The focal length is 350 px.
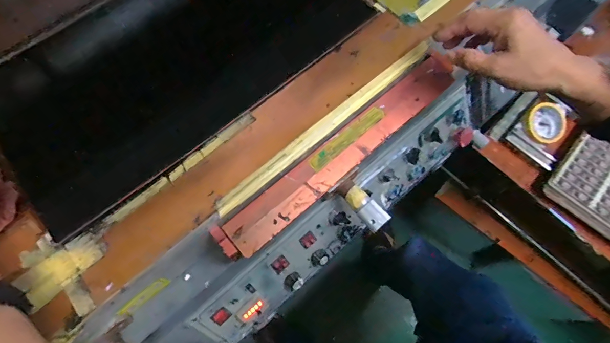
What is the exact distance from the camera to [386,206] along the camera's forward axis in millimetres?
663

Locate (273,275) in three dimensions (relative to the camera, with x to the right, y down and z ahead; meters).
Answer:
(-0.051, 0.168, 0.569)

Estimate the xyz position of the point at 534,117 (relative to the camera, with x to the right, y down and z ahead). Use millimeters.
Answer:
(555, -131, 853)

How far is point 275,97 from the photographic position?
46.3 cm

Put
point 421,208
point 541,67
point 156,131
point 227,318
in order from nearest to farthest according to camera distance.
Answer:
1. point 541,67
2. point 227,318
3. point 156,131
4. point 421,208

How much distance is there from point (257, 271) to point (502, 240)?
2.628ft

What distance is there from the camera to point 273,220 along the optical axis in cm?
42.8

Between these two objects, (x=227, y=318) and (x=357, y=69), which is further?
(x=227, y=318)

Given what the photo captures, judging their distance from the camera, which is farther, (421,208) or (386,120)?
(421,208)

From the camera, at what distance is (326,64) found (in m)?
0.473

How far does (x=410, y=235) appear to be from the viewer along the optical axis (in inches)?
49.02

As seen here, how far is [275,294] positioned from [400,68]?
40.5 centimetres

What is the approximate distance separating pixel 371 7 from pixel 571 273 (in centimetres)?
92.0

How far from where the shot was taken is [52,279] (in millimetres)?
390

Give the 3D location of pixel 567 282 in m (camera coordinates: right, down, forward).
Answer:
(0.723, 0.305, 0.966)

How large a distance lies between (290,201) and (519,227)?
2.753 feet

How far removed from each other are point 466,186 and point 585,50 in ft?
2.059

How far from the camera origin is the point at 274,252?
549 millimetres

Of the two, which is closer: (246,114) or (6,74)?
(246,114)

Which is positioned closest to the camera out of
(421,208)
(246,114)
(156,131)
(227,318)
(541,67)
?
(541,67)

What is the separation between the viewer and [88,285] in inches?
15.42

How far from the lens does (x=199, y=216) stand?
0.416 meters

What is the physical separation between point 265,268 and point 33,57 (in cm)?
51.0
